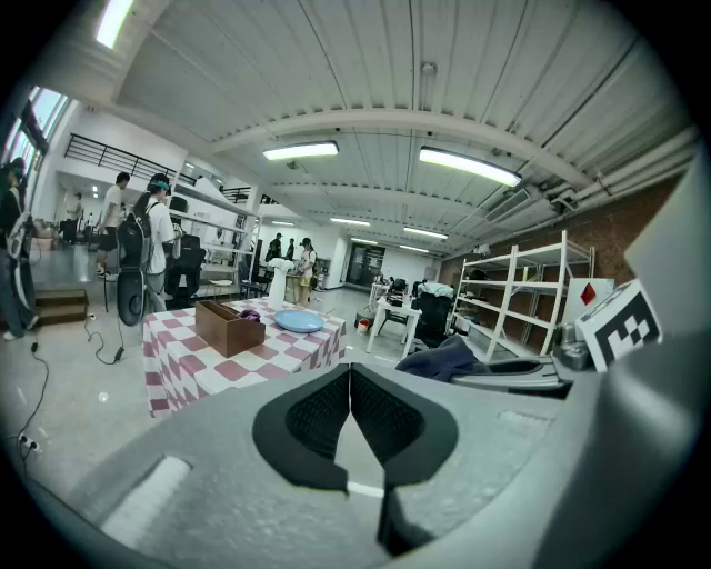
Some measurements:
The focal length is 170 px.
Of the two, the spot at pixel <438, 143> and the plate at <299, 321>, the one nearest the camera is the plate at <299, 321>.
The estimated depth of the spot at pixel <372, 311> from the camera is 3.17 m.
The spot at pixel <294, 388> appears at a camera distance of 0.07 m.
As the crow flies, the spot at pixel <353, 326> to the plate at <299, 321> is 2.58 m.
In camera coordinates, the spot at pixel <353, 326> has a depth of 3.29 m.
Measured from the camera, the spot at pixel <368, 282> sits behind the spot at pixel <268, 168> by 2.48 m.
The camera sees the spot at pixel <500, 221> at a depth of 2.60 m.
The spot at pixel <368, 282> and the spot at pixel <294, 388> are 5.35 m apart.
